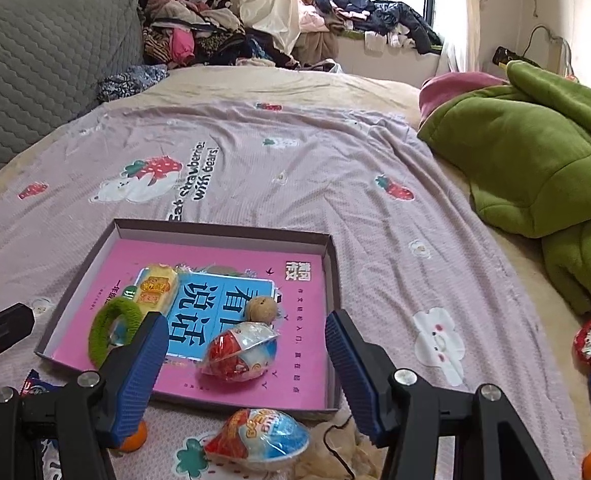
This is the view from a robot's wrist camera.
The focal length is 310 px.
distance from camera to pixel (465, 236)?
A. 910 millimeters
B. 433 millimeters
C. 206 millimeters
B
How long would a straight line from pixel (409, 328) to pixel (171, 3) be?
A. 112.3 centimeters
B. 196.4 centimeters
B
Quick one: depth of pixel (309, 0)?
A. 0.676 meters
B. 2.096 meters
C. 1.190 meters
B
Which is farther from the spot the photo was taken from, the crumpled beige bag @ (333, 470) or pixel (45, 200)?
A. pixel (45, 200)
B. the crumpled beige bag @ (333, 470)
A
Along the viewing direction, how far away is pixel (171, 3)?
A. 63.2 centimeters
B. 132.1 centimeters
B
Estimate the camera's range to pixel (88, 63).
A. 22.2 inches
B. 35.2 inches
B
